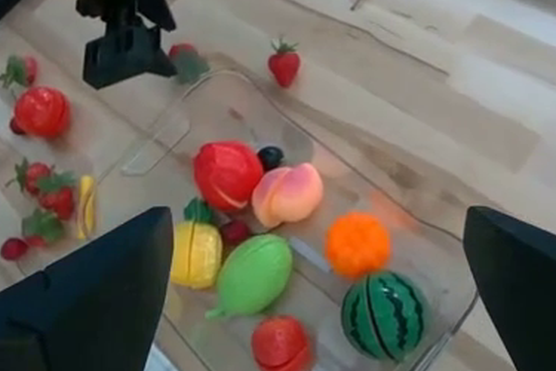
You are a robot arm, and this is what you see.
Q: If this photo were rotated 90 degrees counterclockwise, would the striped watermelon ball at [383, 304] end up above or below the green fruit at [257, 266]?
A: Above.
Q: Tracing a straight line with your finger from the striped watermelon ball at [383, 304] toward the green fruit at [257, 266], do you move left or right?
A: Left.
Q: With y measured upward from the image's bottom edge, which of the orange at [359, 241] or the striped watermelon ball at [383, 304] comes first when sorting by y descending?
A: The orange.
